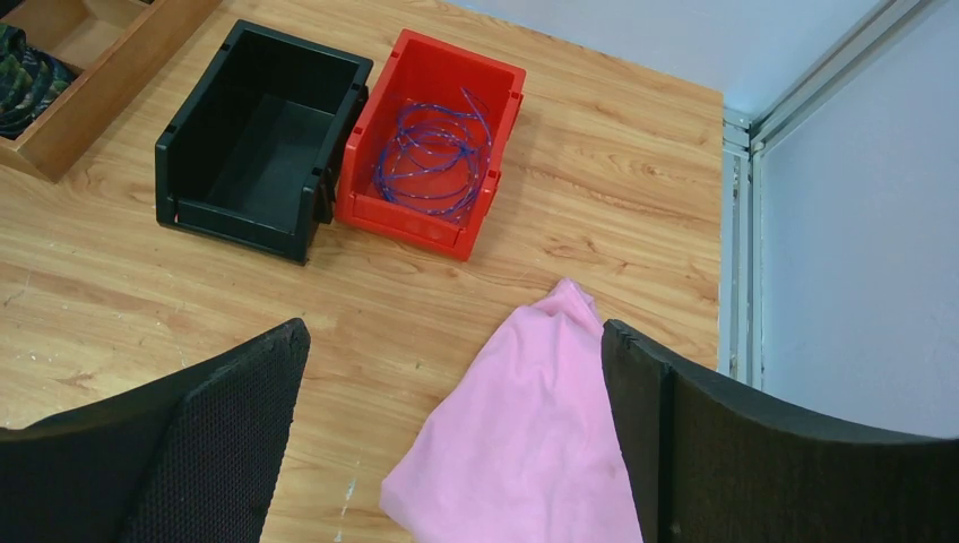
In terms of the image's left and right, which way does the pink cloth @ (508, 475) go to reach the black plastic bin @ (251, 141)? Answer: left
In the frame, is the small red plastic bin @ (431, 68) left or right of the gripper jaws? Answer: left
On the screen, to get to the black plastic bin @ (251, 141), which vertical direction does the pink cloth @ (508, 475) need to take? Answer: up
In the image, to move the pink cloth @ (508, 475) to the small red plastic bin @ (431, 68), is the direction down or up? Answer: up
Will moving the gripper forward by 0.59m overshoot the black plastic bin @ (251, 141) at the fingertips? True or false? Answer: true
